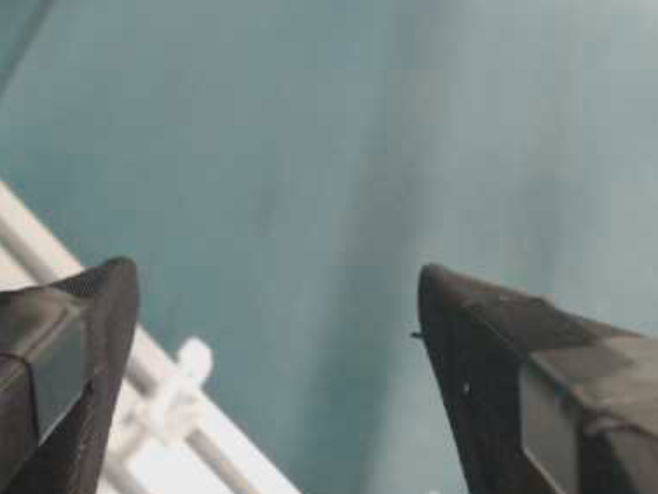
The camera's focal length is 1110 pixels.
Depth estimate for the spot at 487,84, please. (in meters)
0.579 metres
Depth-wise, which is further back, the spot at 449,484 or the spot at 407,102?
The spot at 407,102
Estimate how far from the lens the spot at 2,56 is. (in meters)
0.494 metres
